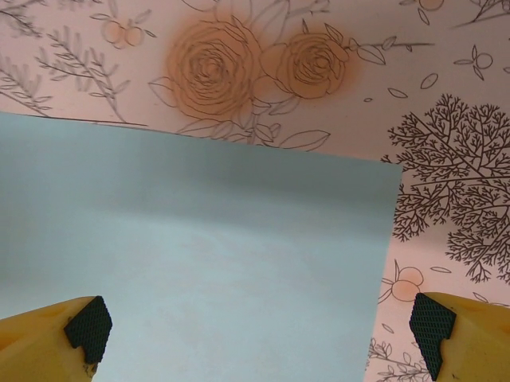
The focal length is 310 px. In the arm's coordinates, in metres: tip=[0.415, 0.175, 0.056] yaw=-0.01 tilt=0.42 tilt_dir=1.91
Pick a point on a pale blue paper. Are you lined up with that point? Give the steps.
Pale blue paper: pixel (233, 256)
Spot straight below the gripper: (274, 268)
Error right in the picture: about -0.018 m
Error up in the picture: about 0.005 m
Picture right, in the arm's axes = (cos(yaw), sin(yaw)) = (cos(-0.01), sin(-0.01)) = (1.000, -0.010)
Picture up, in the arm's axes = (-sin(yaw), cos(yaw)) = (0.010, 1.000)
Move = error right * picture right + error up * picture up = -0.018 * (1.000, -0.010) + 0.005 * (0.010, 1.000) = (-0.018, 0.005) m
Target = tip + move = (0.415, 0.175) + (-0.018, 0.005) = (0.397, 0.180) m
Length of the move = sqrt((-0.018)^2 + 0.005^2) = 0.019 m
Lined up (within 0.02 m)? 0.019 < 0.02, so yes
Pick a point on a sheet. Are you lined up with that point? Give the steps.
Sheet: pixel (397, 81)
Spot straight below the gripper: (274, 268)
Error right in the picture: about 0.049 m
Error up in the picture: about 0.076 m
Picture right, in the arm's axes = (cos(yaw), sin(yaw)) = (cos(-0.01), sin(-0.01)) = (1.000, -0.010)
Picture up, in the arm's axes = (-sin(yaw), cos(yaw)) = (0.010, 1.000)
Move = error right * picture right + error up * picture up = 0.049 * (1.000, -0.010) + 0.076 * (0.010, 1.000) = (0.050, 0.076) m
Target = tip + move = (0.415, 0.175) + (0.050, 0.076) = (0.465, 0.251) m
Length of the move = sqrt(0.050^2 + 0.076^2) = 0.091 m
Lined up (within 0.02 m)? 0.091 >= 0.02, so no
